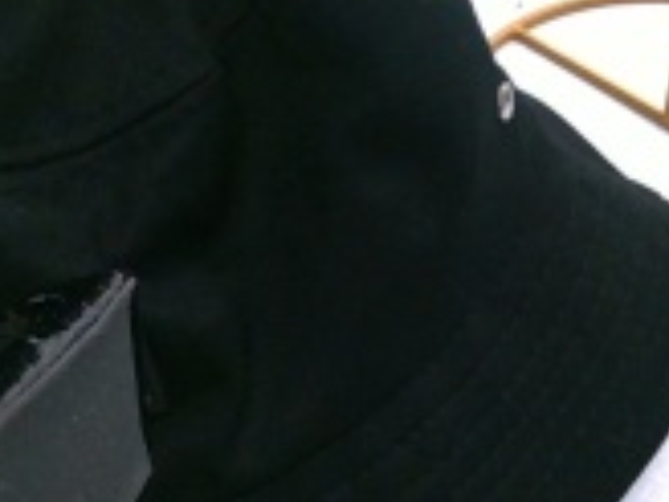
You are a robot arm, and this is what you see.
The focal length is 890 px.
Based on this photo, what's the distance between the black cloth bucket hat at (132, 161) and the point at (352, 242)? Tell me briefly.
It's about 0.046m.
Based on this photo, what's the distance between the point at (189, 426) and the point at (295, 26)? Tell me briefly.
It's about 0.080m.
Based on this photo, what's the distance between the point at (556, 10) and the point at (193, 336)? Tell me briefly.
It's about 0.240m.
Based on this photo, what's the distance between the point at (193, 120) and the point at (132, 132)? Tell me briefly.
It's about 0.012m.
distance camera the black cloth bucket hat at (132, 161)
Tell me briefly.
Around 0.166m.
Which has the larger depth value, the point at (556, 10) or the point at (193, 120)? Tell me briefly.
The point at (556, 10) sits farther back.
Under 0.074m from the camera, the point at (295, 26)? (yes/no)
no
